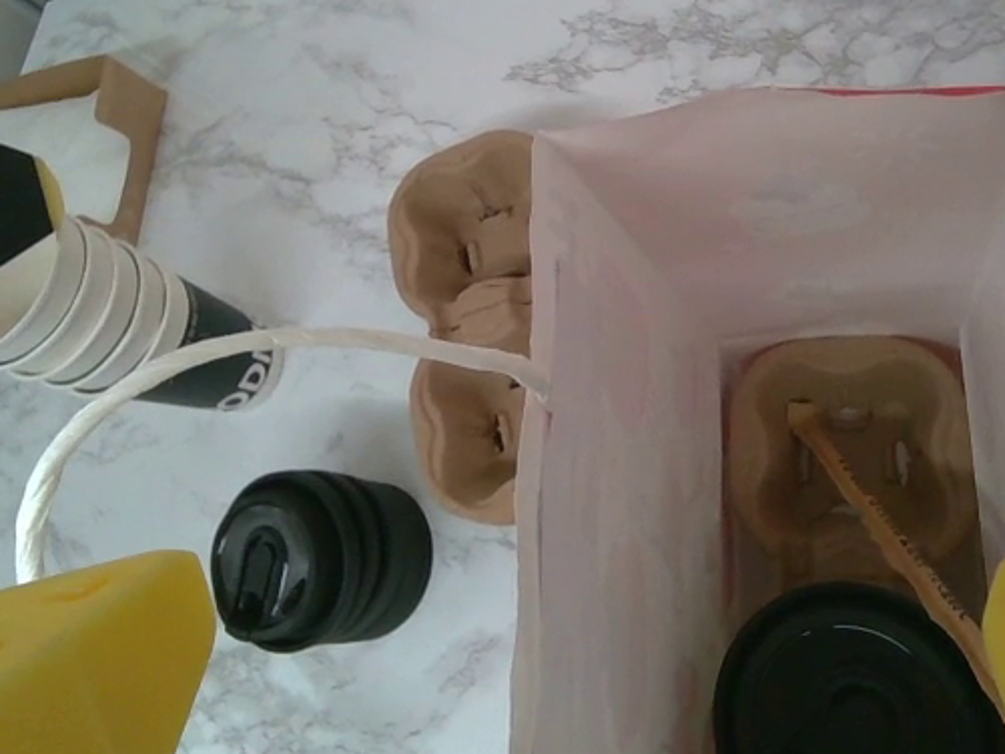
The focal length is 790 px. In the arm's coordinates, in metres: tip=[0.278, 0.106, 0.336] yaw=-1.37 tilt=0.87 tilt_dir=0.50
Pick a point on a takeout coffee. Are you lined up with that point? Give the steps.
Takeout coffee: at (865, 684)
Spot straight below the gripper: (793, 606)
Offset right in the image ~ 0.021 m
Offset up in the image ~ -0.023 m
Image right, in the arm's axes = (cos(yaw), sin(yaw)) = (cos(-1.37), sin(-1.37)) = (0.199, -0.980)
Image up, in the arm's axes = (-sin(yaw), cos(yaw)) = (0.980, 0.199)
Move = offset right * image right + offset up * image up = 0.021 * (0.199, -0.980) + (-0.023) * (0.980, 0.199) = (-0.018, -0.025) m
Goal = tip + move = (0.278, 0.106) + (-0.018, -0.025) = (0.260, 0.081) m
Distance to move = sqrt((-0.018)**2 + (-0.025)**2) = 0.031 m
Lined up (within 0.02 m)? 0.031 >= 0.02, so no
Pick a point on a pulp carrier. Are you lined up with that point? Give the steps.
Pulp carrier: at (759, 482)
Spot straight below the gripper: (793, 606)
Offset right in the image ~ -0.021 m
Offset up in the image ~ 0.054 m
Image right, in the arm's axes = (cos(yaw), sin(yaw)) = (cos(-1.37), sin(-1.37)) = (0.199, -0.980)
Image up, in the arm's axes = (-sin(yaw), cos(yaw)) = (0.980, 0.199)
Move = offset right * image right + offset up * image up = -0.021 * (0.199, -0.980) + 0.054 * (0.980, 0.199) = (0.049, 0.031) m
Goal = tip + move = (0.278, 0.106) + (0.049, 0.031) = (0.327, 0.137) m
Distance to move = sqrt(0.049**2 + 0.031**2) = 0.058 m
Lined up (within 0.02 m)? 0.058 >= 0.02, so no
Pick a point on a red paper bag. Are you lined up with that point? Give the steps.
Red paper bag: at (624, 464)
Spot straight below the gripper: (793, 606)
Offset right in the image ~ -0.038 m
Offset up in the image ~ 0.038 m
Image right, in the arm's axes = (cos(yaw), sin(yaw)) = (cos(-1.37), sin(-1.37)) = (0.199, -0.980)
Image up, in the arm's axes = (-sin(yaw), cos(yaw)) = (0.980, 0.199)
Move = offset right * image right + offset up * image up = -0.038 * (0.199, -0.980) + 0.038 * (0.980, 0.199) = (0.030, 0.045) m
Goal = tip + move = (0.278, 0.106) + (0.030, 0.045) = (0.308, 0.151) m
Distance to move = sqrt(0.030**2 + 0.045**2) = 0.054 m
Lined up (within 0.02 m)? 0.054 >= 0.02, so no
